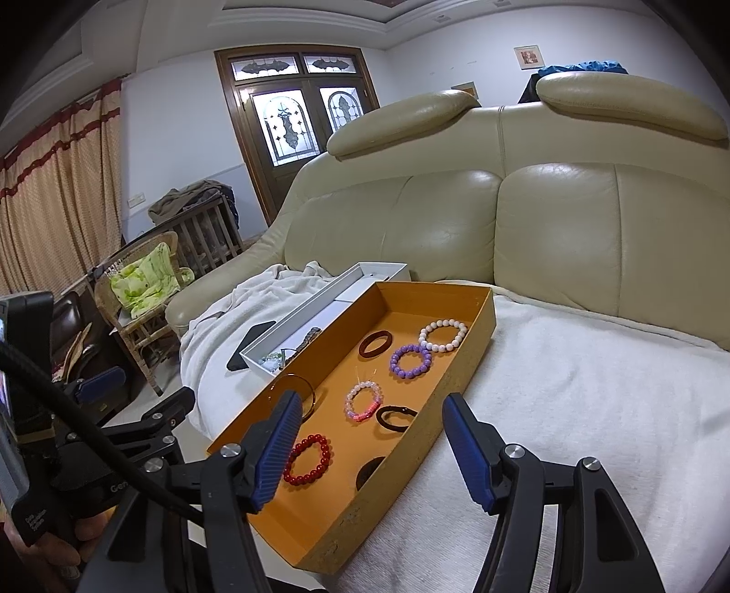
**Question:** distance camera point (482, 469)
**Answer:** Roughly 0.072 metres.

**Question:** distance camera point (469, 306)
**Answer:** Roughly 0.366 metres.

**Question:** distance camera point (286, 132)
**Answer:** Roughly 2.619 metres.

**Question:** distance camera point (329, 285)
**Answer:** Roughly 0.582 metres.

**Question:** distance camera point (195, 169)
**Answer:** Roughly 2.017 metres.

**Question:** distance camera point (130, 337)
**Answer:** Roughly 1.115 metres.

